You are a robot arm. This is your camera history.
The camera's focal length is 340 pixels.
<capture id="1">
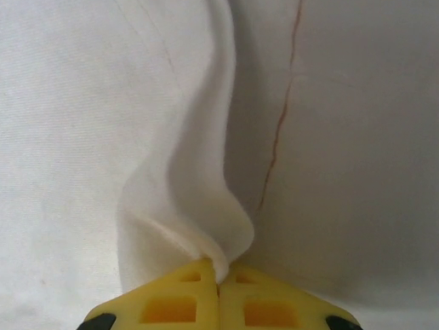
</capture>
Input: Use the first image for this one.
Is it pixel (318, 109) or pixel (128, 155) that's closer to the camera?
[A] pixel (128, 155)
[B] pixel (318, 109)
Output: B
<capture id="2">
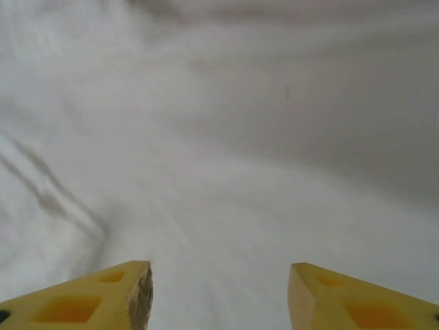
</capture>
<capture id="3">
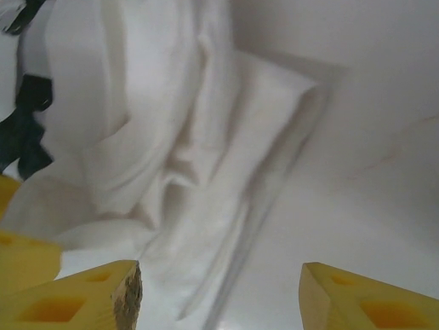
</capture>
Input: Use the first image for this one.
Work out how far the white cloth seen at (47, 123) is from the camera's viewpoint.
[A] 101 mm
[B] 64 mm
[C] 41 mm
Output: A
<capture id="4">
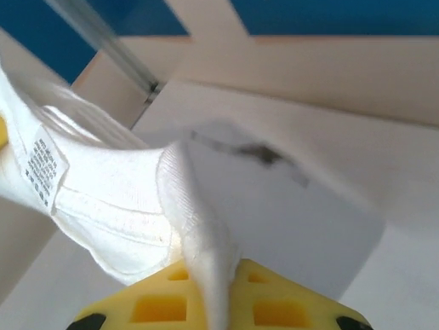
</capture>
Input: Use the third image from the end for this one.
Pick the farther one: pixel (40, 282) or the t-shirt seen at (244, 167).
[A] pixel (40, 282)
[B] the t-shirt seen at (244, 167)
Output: A
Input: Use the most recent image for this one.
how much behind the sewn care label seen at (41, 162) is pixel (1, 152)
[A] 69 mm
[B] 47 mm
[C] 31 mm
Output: B
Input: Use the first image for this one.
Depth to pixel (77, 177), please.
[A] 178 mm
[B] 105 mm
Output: B
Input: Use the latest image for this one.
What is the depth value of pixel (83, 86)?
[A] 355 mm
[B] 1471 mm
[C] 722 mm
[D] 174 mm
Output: C
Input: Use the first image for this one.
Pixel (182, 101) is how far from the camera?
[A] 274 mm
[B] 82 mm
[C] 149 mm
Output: B
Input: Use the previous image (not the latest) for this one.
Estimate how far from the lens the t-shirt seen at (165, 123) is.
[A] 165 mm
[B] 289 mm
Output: A
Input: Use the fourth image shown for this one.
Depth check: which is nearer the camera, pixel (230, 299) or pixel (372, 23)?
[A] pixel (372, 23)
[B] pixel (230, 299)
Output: B
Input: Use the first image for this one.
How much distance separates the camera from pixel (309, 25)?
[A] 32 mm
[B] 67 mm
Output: B
